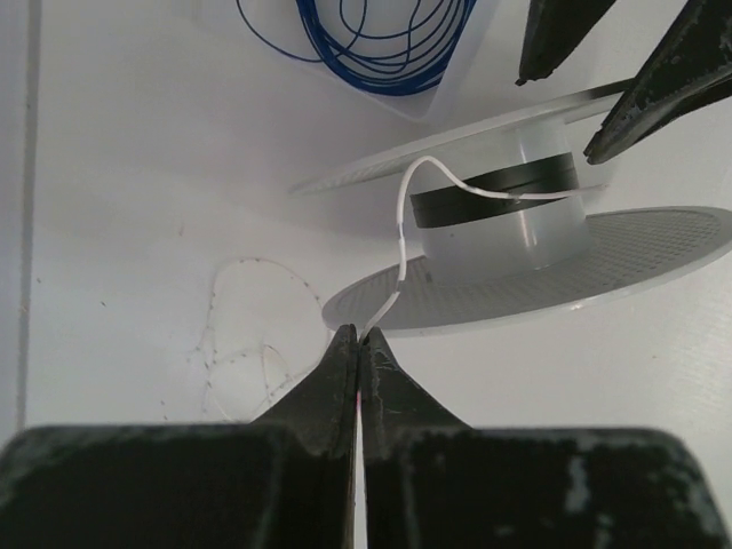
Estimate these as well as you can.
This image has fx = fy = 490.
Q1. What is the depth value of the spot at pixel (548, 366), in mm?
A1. 362

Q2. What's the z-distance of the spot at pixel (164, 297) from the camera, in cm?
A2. 46.5

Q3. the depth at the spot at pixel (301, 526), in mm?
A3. 43

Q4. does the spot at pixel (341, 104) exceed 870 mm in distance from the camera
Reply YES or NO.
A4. NO

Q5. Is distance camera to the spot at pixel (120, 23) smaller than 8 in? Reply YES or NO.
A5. NO

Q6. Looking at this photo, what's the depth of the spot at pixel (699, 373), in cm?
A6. 33.0

